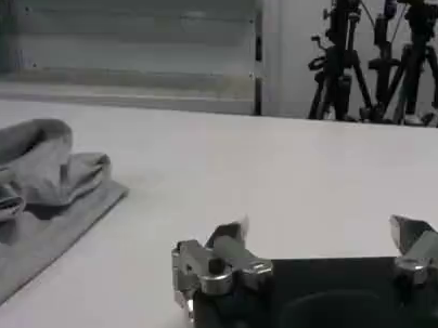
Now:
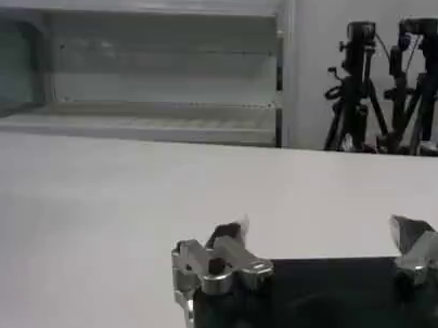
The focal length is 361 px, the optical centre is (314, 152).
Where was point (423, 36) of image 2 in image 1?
[409, 4]
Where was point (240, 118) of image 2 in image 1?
[219, 88]
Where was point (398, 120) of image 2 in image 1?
[382, 92]
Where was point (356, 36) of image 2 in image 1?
[340, 3]
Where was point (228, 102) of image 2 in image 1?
[207, 71]
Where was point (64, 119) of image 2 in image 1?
[30, 86]
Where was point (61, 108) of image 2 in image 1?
[27, 75]
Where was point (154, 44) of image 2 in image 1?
[127, 9]
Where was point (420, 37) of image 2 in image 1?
[406, 5]
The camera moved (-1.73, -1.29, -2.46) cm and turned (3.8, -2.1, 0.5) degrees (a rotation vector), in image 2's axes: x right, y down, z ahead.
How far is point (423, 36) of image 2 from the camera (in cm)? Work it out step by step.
Match in image 1: (409, 4)
Lens distortion: small
Corrected for the turn = (409, 4) rotated by (-3.8, 2.1, -0.5) degrees = (420, 29)
Parallax in y = 29 − 36 = -7 px, too small to triangulate
Depth ≈ 118.8 cm
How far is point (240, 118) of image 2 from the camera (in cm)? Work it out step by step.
Match in image 1: (219, 88)
Lens distortion: small
Corrected for the turn = (219, 88) rotated by (-3.8, 2.1, -0.5) degrees = (233, 114)
Parallax in x = 233 − 240 = -7 px, too small to triangulate
Depth ≈ 123.7 cm
